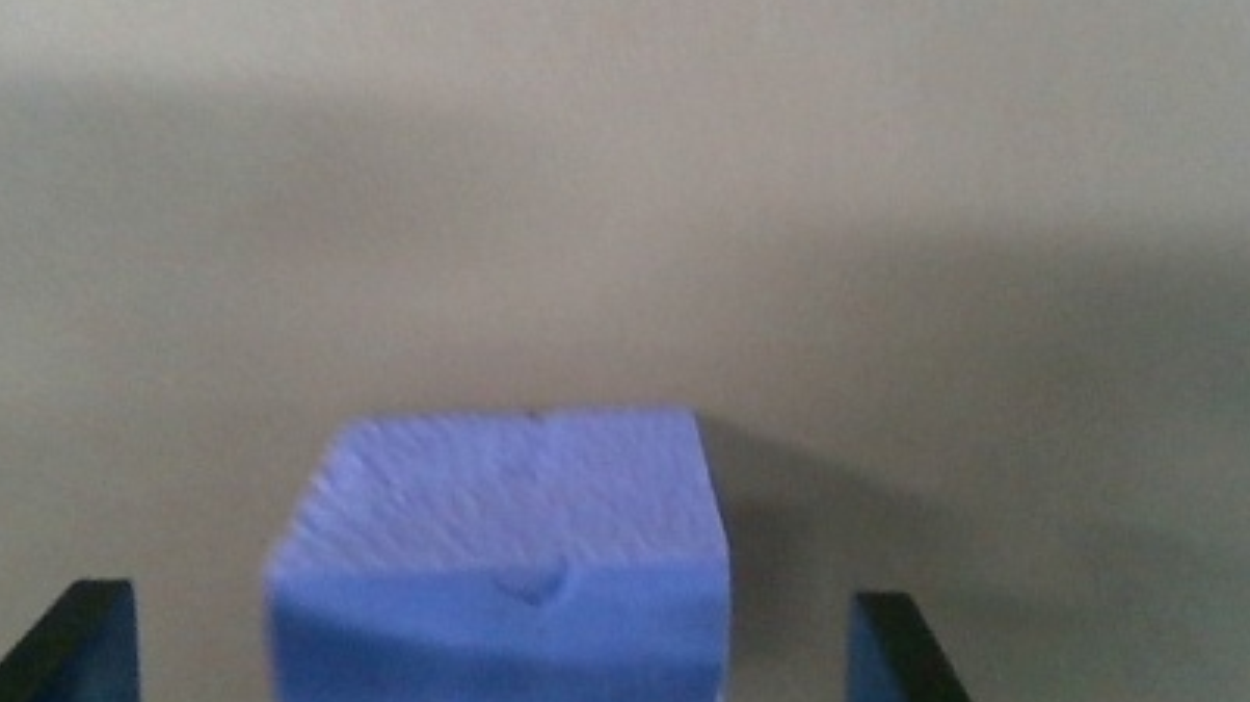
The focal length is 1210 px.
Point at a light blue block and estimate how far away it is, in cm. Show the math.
Pixel: (494, 585)
Edge pixels: (275, 669), (724, 669)
Span in pixels = 724 - 275 = 449 px
Real span: about 5.3 cm
Distance = focal length * real span / span in pixels = 1210 * 5.3 / 449 = 14.3 cm
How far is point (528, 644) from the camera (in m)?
0.140
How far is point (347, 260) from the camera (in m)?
0.195
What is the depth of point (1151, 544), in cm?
20.0
